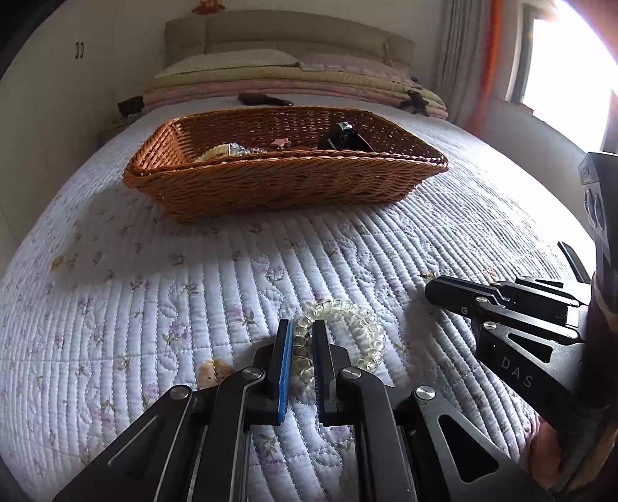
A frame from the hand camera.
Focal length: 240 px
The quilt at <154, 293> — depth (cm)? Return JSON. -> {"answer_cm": 13.5}
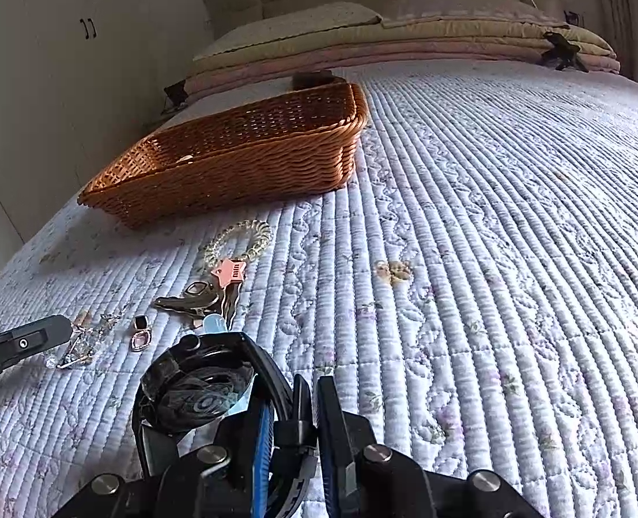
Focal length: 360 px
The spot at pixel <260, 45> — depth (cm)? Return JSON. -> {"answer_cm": 110.1}
